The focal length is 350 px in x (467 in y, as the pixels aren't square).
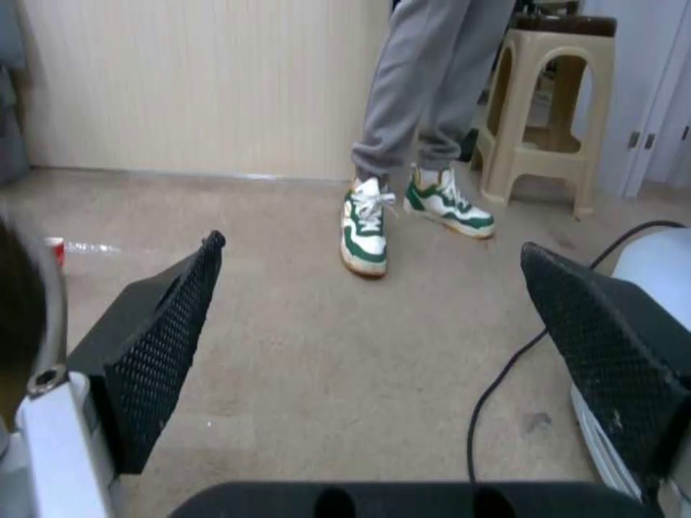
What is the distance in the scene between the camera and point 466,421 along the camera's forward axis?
1.809 feet

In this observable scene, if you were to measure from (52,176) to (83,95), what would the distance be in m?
0.230

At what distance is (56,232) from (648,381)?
1173 millimetres

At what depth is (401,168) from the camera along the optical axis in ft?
2.972

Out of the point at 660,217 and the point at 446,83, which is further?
the point at 660,217

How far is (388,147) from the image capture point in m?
0.842

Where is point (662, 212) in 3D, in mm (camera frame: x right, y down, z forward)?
(1135, -129, 1261)

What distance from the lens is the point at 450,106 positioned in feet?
3.159

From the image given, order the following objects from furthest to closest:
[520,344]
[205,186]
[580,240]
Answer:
[205,186] > [580,240] > [520,344]

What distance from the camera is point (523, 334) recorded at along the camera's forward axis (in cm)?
71.7

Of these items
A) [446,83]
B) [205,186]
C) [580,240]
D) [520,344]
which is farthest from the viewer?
[205,186]

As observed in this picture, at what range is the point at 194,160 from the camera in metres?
1.217

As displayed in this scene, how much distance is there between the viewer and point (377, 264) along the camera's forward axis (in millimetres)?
820

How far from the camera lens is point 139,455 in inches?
3.24

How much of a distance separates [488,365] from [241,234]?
0.657m

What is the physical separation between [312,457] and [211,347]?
263 mm

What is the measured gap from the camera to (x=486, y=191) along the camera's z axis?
124.1 cm

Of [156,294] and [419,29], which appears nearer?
[156,294]

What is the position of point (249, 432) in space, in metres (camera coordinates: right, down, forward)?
(-0.145, 0.191, 0.519)

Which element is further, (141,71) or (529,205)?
(529,205)

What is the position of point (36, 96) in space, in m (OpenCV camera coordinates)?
(-1.003, -0.395, 1.121)

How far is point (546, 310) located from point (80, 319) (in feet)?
2.648

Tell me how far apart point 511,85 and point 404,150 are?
518 mm
